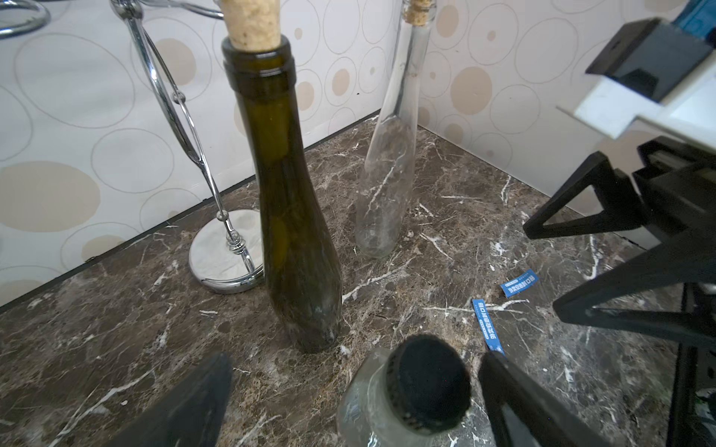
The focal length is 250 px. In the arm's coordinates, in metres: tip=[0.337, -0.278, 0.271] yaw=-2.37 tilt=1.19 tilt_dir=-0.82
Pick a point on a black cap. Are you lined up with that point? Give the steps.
Black cap: pixel (427, 381)
Spot straight below the gripper: (343, 426)
Error right in the image ≈ 0.024 m
Error up in the image ≈ -0.007 m, after correcting for the viewing angle (in raw pixels, the point is above the landing spot)
Image right, in the arm's axes = (cos(yaw), sin(yaw)) = (cos(-2.37), sin(-2.37)) = (-0.717, -0.697)
Image up, in the arm's axes = (-sin(yaw), cos(yaw)) = (0.697, -0.717)
Move = error right × image right + error up × image up = 0.024 × (-0.717, -0.697) + (-0.007) × (0.697, -0.717) = (-0.022, -0.012) m
Goal = tip + move = (0.337, -0.278) + (-0.022, -0.012) = (0.315, -0.290) m
Distance to move = √((-0.022)² + (-0.012)²) = 0.025 m
Lined up (within 0.02 m)? 0.025 ≥ 0.02, so no
